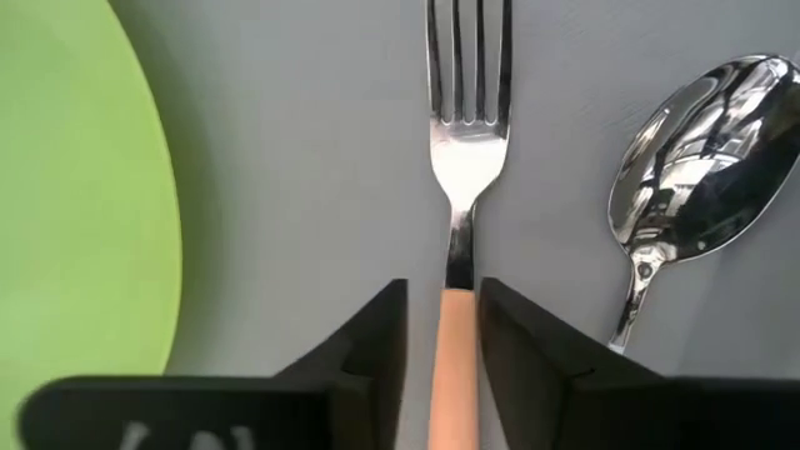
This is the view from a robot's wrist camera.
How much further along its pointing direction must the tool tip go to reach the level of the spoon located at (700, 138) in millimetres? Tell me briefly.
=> Close to 12 millimetres.
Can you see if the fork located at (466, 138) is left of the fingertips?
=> No
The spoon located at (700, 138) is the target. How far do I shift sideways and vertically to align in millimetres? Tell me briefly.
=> Just 68 millimetres to the right and 40 millimetres up.
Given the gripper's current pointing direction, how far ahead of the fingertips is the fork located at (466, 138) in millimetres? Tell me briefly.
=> 36 millimetres or so.
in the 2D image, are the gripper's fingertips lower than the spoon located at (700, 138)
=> Yes.
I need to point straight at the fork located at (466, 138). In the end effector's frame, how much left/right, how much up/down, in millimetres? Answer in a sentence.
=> The gripper should go 10 millimetres to the right and 37 millimetres up.
